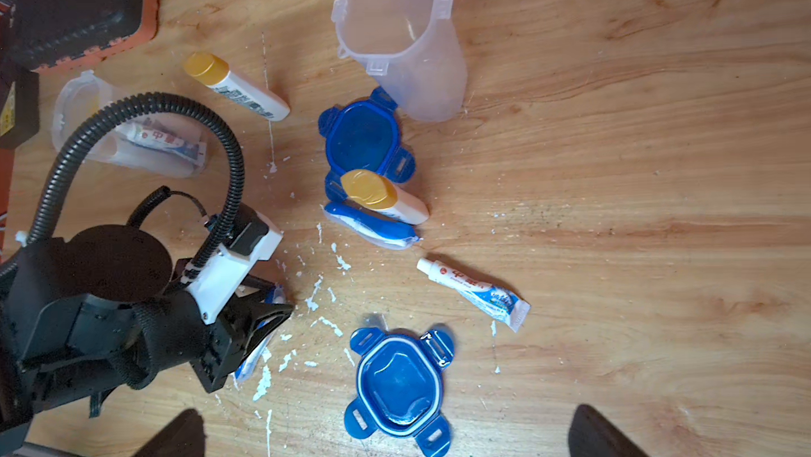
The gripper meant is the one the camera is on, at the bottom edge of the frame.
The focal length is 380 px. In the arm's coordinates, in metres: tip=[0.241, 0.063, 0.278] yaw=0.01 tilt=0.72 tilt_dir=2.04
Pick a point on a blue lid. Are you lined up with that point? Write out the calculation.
Blue lid: at (398, 374)
Where the gripper would land if it went straight down: (499, 323)
Offset right in the picture ~ -0.096 m
Offset up in the picture ~ -0.047 m
Picture right, in the arm's axes = (cos(yaw), sin(yaw)) = (cos(0.01), sin(0.01)) = (1.000, 0.010)
Picture up, in the arm's axes = (-sin(yaw), cos(yaw)) = (-0.010, 1.000)
Move = offset right * picture right + offset up * picture up = -0.096 * (1.000, 0.010) + (-0.047) * (-0.010, 1.000) = (-0.096, -0.048) m
Target = tip + move = (0.241, 0.063) + (-0.096, -0.048) = (0.145, 0.015) m
Distance to move = sqrt((-0.096)**2 + (-0.048)**2) = 0.107 m
Lined up (within 0.02 m)? 0.107 >= 0.02, so no
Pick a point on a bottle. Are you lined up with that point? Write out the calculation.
Bottle: at (204, 64)
Where the gripper would land if it went straight down: (499, 323)
Offset right in the picture ~ -0.244 m
Offset up in the picture ~ 0.218 m
Picture right, in the arm's axes = (cos(yaw), sin(yaw)) = (cos(0.01), sin(0.01)) = (1.000, 0.010)
Picture up, in the arm's axes = (-sin(yaw), cos(yaw)) = (-0.010, 1.000)
Move = offset right * picture right + offset up * picture up = -0.244 * (1.000, 0.010) + 0.218 * (-0.010, 1.000) = (-0.246, 0.216) m
Target = tip + move = (0.241, 0.063) + (-0.246, 0.216) = (-0.005, 0.279) m
Distance to move = sqrt((-0.246)**2 + 0.216**2) = 0.327 m
Lined up (within 0.02 m)? 0.327 >= 0.02, so no
